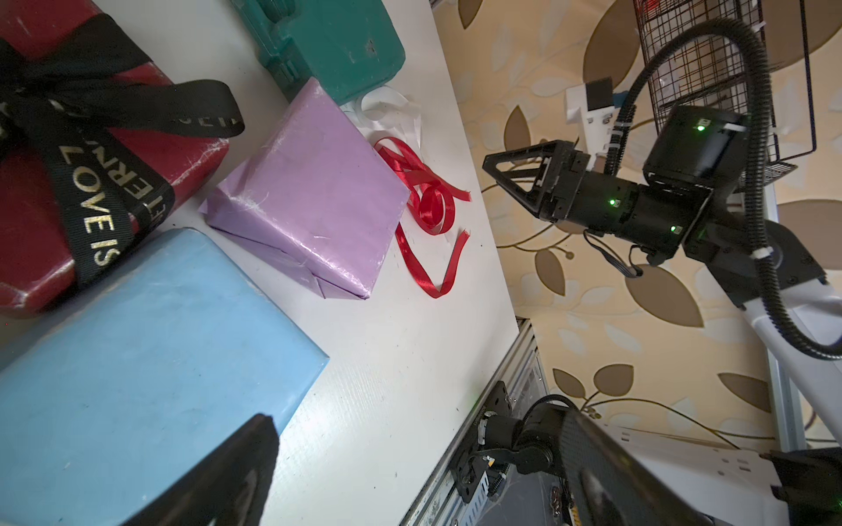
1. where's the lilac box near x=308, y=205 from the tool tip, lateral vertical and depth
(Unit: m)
Left: 0.089 m, up: 0.020 m, forward: 0.167 m.
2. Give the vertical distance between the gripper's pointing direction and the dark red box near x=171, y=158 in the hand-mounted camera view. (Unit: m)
Up: 0.061 m.
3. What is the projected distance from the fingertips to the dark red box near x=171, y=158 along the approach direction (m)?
Approx. 0.119 m.
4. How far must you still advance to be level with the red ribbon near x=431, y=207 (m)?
Approx. 0.393 m.
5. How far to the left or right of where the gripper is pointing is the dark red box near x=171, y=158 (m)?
Left: 0.147 m.
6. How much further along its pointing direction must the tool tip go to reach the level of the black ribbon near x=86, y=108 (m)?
Approx. 0.100 m.
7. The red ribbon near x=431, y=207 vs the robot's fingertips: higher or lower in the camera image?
Higher.
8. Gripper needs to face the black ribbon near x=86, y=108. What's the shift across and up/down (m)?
Left: 0.166 m, up: 0.086 m.
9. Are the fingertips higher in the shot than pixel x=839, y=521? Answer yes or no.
Yes.
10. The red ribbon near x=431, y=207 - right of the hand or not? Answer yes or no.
Yes.
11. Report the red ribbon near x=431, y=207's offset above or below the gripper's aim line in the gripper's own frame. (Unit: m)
Down: 0.050 m.
